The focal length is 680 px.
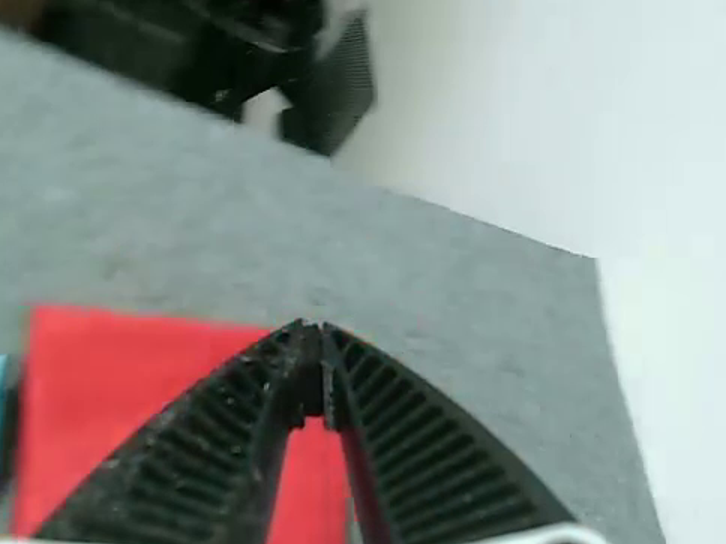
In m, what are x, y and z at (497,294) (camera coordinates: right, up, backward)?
(0.108, -0.018, -0.548)

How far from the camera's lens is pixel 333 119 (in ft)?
4.087

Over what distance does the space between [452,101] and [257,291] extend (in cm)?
54.1

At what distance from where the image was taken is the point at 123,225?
424mm

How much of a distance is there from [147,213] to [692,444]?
42.1cm

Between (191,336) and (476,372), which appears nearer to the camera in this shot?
(191,336)

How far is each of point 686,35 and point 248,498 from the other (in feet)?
1.992

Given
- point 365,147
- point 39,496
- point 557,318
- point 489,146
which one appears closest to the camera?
point 39,496

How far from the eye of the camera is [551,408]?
508 millimetres

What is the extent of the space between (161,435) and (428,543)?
41mm

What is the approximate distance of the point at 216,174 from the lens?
0.480 m

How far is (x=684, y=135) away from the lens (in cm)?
55.8

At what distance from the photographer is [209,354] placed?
390 millimetres

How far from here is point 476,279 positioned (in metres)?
0.546

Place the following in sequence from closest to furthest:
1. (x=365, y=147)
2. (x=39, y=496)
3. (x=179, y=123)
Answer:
1. (x=39, y=496)
2. (x=179, y=123)
3. (x=365, y=147)

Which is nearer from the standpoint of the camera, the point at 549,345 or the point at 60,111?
the point at 60,111

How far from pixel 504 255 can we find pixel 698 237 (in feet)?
0.491

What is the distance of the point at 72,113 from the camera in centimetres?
45.2

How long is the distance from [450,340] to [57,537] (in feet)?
1.407

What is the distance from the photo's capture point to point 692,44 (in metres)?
0.565

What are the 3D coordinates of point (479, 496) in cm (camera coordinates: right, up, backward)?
(1.5, -2.9, -8.9)

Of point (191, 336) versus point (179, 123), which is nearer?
point (191, 336)

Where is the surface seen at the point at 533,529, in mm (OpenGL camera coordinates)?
(21, -31, -84)
